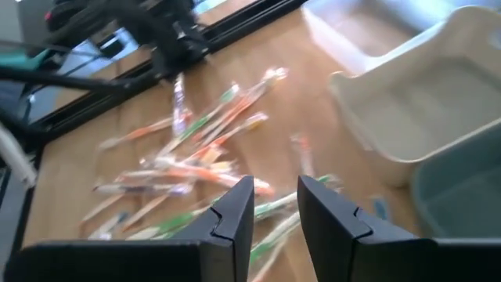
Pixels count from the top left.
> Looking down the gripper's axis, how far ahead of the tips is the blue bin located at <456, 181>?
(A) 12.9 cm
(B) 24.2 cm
A
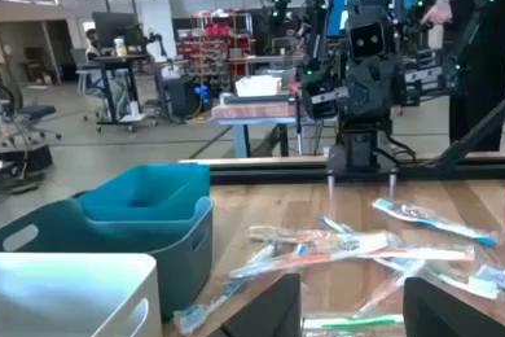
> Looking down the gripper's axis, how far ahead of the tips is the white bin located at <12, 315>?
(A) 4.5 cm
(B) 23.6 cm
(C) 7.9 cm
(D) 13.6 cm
B
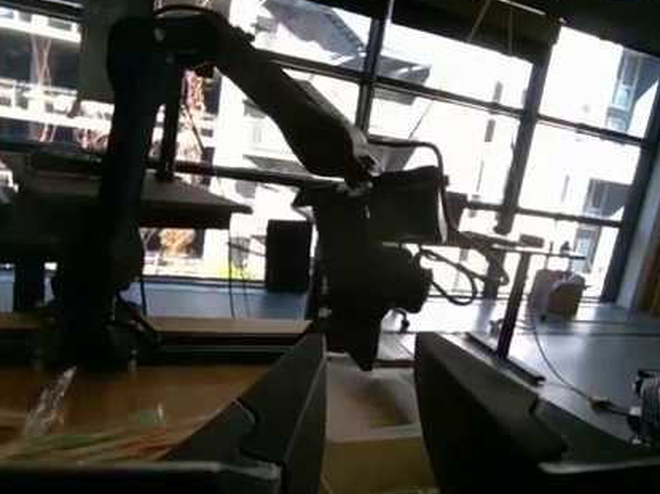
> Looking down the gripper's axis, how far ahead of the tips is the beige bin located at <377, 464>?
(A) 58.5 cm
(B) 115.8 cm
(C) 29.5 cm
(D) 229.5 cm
C
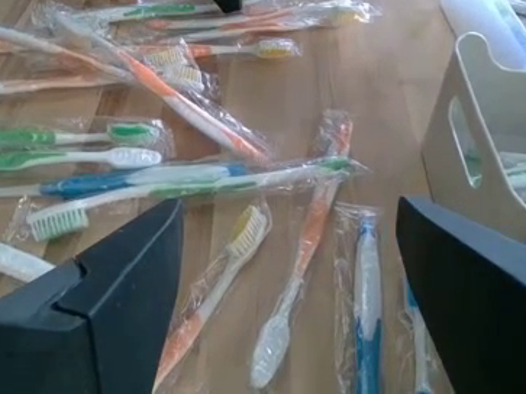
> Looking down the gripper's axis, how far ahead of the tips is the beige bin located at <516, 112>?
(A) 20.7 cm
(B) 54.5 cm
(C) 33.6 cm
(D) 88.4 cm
A
